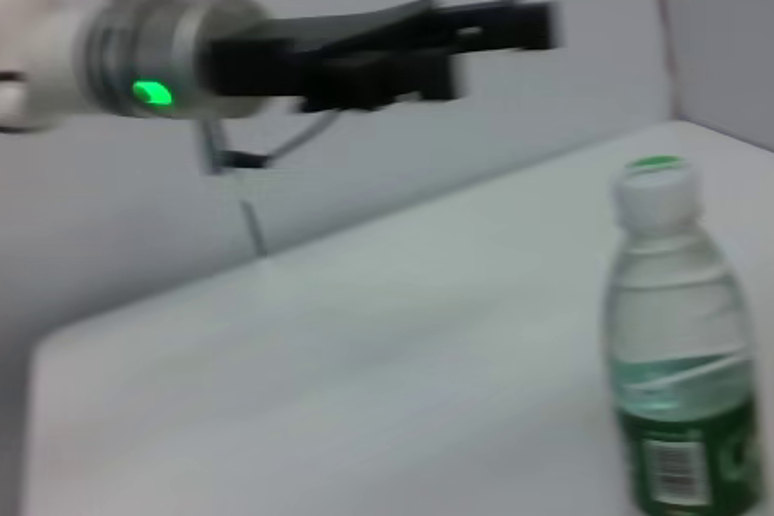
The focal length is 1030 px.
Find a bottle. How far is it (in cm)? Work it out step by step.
Pixel: (677, 335)
Opposite edges: (612, 375), (751, 355)
Size in pixels = sqrt((751 - 612)^2 + (375 - 355)^2) = 140 px
Real size ≈ 5.4 cm
Depth = focal length * real size / size in pixels = 1030 * 5.4 / 140 = 39.7 cm
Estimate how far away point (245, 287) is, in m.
0.84
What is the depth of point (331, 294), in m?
0.79
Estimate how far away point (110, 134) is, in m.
0.83
